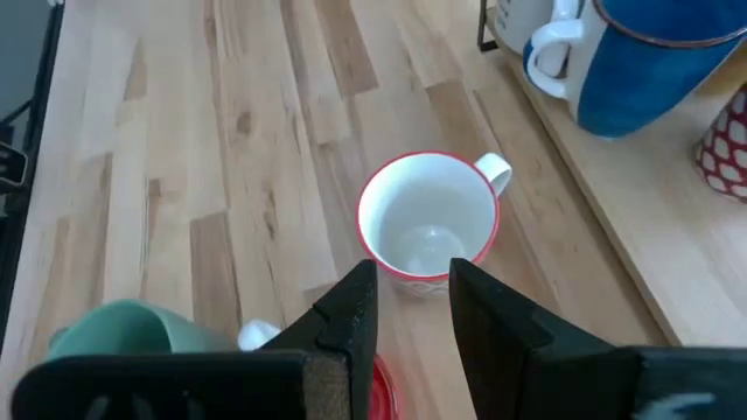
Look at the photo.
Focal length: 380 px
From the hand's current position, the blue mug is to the right.
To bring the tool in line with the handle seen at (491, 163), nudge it right.
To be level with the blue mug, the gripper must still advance 0.125m.
